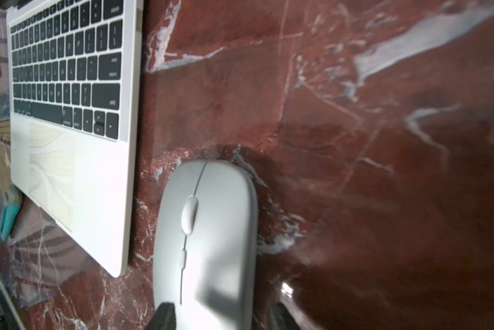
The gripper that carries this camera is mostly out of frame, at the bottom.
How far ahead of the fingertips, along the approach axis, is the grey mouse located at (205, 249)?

Along the tool axis, the grey mouse located at (205, 249) sits beyond the tool tip by 2.0 centimeters.

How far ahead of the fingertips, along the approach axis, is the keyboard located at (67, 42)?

Along the tool axis, the keyboard located at (67, 42) sits beyond the tool tip by 17.3 centimeters.

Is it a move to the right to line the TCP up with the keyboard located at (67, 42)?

No

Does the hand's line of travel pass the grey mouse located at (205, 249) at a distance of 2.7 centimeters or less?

Yes

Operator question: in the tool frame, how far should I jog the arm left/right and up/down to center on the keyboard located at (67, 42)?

The sideways and vertical offset from the gripper's axis to the keyboard located at (67, 42) is 13.4 centimeters to the left and 9.0 centimeters up.

